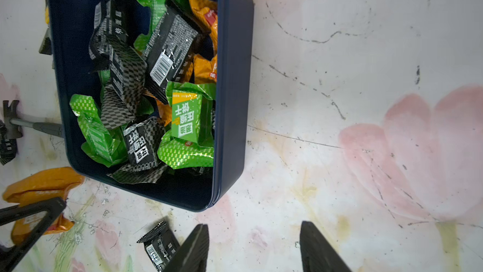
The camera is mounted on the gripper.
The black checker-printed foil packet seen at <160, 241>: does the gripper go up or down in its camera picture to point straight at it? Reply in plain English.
Down, in the image.
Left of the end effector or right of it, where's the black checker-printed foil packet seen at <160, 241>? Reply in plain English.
Pretty sure it's left.
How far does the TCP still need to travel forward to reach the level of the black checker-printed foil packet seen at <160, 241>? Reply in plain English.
86 millimetres.
